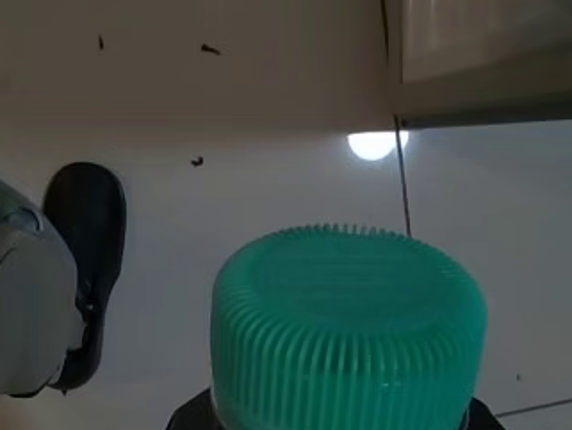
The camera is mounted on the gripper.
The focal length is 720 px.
proximity winner the spot at [391, 2] vs the green cap @ [348, 345]	the green cap @ [348, 345]
more distant: the spot at [348, 307] or the spot at [367, 127]	the spot at [367, 127]
deeper of the spot at [248, 366] and the spot at [148, 173]	the spot at [148, 173]
the spot at [328, 297] depth (from camera)	7.1 cm
the spot at [430, 56] z-depth	59.5 cm
3D dist the green cap @ [348, 345] to the spot at [367, 127]	63.9 cm
straight-line distance the spot at [430, 56] to the spot at [348, 307]	55.3 cm
